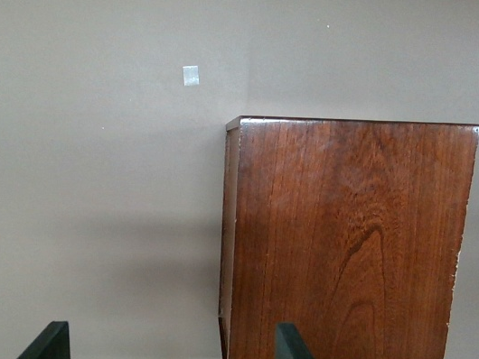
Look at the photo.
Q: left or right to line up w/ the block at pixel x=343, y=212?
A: Right
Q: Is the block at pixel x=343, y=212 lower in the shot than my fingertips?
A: No
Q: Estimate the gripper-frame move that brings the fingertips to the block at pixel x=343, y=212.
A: 173 mm right, then 28 mm up, then 222 mm forward
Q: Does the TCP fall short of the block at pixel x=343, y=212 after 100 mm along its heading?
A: Yes
